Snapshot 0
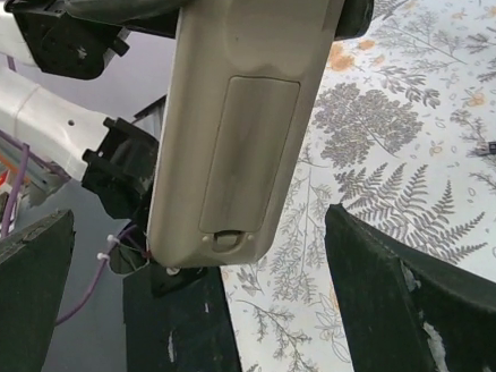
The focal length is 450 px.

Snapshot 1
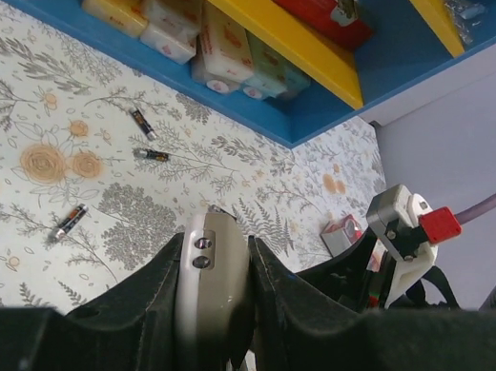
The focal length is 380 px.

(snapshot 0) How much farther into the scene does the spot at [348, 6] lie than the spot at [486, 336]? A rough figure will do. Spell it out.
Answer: Seven centimetres
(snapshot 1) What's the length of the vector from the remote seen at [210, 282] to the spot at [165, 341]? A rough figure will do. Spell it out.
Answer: Two centimetres
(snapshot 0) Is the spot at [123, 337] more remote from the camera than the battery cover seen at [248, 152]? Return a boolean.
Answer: True
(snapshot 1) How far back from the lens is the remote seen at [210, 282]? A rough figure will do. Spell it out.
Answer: Ten centimetres
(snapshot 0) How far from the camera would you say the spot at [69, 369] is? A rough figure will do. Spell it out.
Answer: Forty-nine centimetres
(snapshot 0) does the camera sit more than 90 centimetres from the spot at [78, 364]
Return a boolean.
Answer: False
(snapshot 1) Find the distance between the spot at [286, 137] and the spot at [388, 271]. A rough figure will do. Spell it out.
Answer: Thirty-seven centimetres
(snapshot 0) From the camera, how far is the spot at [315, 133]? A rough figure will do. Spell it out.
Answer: Fifty-three centimetres
